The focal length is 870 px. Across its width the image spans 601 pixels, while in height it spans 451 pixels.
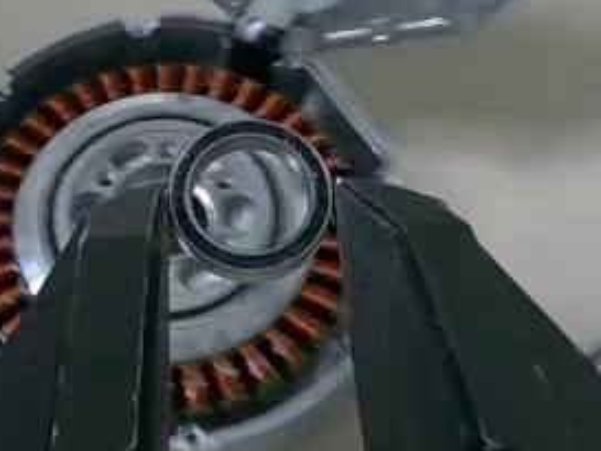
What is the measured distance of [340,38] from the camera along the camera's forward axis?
0.176 metres

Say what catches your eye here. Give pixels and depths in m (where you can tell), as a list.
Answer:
- motor housing (40, 216): 0.167 m
- small thin silver ring (254, 194)

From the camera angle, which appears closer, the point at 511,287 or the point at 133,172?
the point at 511,287

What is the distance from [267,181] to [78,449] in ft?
0.196

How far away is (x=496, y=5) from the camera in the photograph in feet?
0.551

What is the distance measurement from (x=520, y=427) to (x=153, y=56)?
0.430 ft

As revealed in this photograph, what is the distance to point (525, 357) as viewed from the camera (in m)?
0.075

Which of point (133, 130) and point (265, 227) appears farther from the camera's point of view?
point (133, 130)

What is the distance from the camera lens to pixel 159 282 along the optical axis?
0.260ft

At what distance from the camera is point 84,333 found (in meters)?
0.072

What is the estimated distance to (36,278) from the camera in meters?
0.162

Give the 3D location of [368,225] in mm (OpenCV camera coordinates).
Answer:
(7, 0, 92)

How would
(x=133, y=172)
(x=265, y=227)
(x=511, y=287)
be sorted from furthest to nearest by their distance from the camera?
1. (x=133, y=172)
2. (x=265, y=227)
3. (x=511, y=287)

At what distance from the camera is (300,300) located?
164mm

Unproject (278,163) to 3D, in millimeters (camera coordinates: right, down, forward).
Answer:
(-3, -9, 123)

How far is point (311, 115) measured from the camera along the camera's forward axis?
180mm

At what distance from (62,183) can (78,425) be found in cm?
11.1
